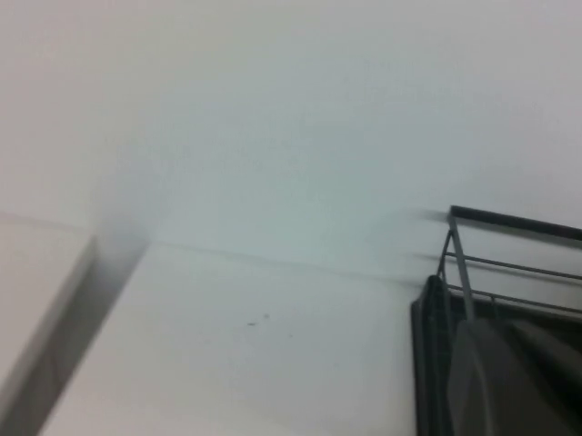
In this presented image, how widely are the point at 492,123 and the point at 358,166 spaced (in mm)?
129

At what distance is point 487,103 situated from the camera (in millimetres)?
499

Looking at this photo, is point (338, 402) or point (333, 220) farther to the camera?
point (333, 220)

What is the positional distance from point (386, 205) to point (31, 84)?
1.217 feet

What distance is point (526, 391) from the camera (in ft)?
0.270

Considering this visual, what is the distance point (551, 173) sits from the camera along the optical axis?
53.4cm

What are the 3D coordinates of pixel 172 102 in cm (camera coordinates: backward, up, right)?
(-53.4, 12.4, -11.1)

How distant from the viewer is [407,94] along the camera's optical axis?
0.502 metres

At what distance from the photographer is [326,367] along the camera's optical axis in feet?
1.717

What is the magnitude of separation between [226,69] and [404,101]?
6.49 inches

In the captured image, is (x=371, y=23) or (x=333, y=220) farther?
(x=333, y=220)

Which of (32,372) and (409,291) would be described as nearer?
(32,372)

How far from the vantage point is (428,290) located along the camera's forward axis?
0.582 m

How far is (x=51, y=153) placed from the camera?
0.583 m

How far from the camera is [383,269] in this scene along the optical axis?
62.6 centimetres

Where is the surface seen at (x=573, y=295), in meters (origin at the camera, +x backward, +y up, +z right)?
(-0.616, -0.073, 0.316)

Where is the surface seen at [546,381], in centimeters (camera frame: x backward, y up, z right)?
(-8.7, -2.4, 4.0)

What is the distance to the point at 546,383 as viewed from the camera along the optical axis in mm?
86

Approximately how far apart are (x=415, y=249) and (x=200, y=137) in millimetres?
259

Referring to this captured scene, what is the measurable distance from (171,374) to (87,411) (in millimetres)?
74

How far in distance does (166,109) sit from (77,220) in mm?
187
